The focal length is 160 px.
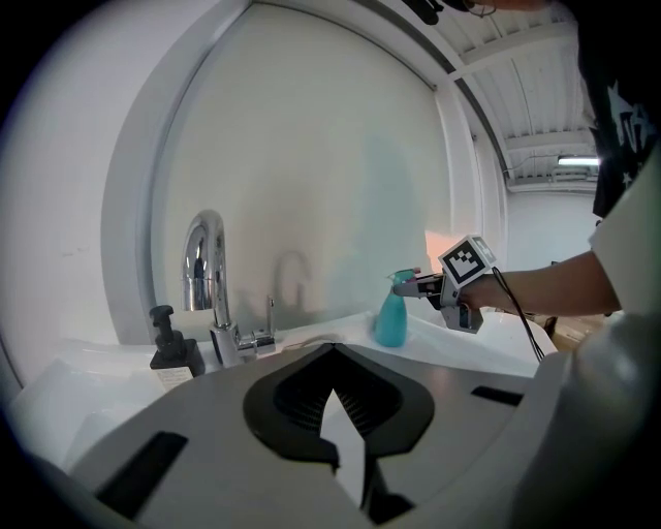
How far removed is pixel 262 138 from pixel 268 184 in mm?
150

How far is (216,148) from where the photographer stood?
12.07 inches

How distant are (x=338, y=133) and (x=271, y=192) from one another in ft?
1.15

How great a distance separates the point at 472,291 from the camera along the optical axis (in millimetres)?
223

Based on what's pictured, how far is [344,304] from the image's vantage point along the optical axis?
55.4 centimetres

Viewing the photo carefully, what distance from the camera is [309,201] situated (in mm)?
455

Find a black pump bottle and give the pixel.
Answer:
(172, 350)

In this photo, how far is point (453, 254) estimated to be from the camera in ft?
0.77

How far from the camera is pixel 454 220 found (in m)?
0.98

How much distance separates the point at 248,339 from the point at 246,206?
1.075 feet

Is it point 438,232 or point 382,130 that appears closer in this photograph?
point 382,130

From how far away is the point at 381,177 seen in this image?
590 millimetres

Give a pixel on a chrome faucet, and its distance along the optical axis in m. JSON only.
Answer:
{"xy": [208, 280], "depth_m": 0.092}

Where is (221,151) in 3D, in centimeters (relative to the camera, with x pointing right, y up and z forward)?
(-29.9, 30.9, 31.5)

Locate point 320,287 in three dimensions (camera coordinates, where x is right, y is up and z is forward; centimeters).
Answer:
(-3.5, -7.5, 50.0)

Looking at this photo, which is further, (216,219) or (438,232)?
(438,232)

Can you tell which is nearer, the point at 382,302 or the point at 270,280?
the point at 270,280

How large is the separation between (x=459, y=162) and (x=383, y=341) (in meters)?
1.43

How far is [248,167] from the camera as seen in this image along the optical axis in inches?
14.09
